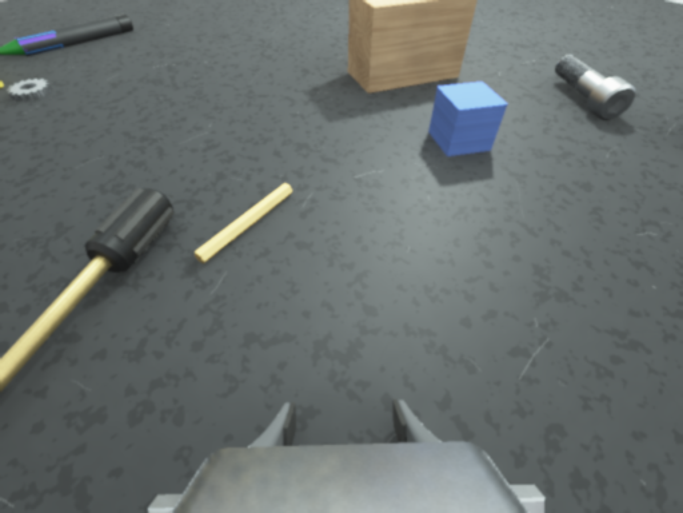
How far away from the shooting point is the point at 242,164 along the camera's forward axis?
10.81 inches

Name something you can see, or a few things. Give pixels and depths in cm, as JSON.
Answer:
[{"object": "cube", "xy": [466, 118], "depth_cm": 26.3}, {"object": "screwdriver", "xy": [106, 254], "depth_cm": 18.8}, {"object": "gear", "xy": [30, 90], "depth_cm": 33.8}, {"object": "bolt", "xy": [596, 88], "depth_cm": 31.4}, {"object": "marker", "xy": [68, 36], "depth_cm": 41.8}, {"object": "block", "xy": [407, 42], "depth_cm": 33.2}]

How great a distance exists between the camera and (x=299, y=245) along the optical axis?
0.723 feet

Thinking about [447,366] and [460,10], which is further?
[460,10]

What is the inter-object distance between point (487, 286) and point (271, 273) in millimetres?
120

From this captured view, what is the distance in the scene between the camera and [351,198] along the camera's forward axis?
25.0 centimetres

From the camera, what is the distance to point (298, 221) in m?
0.23

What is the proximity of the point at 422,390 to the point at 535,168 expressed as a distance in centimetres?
20.1

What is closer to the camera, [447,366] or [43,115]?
[447,366]

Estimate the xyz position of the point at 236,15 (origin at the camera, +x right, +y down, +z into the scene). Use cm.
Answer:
(-14.7, -33.8, 51.2)

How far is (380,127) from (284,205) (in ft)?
0.41

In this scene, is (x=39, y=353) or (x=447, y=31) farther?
(x=447, y=31)

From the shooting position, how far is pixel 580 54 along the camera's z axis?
42.6cm

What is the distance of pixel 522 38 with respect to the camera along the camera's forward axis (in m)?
0.46

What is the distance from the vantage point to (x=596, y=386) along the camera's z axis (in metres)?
0.16

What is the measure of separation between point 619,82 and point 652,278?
194 mm

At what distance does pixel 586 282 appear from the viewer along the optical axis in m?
0.20

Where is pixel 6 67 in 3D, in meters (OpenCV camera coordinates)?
(-0.358, -0.201, 0.389)
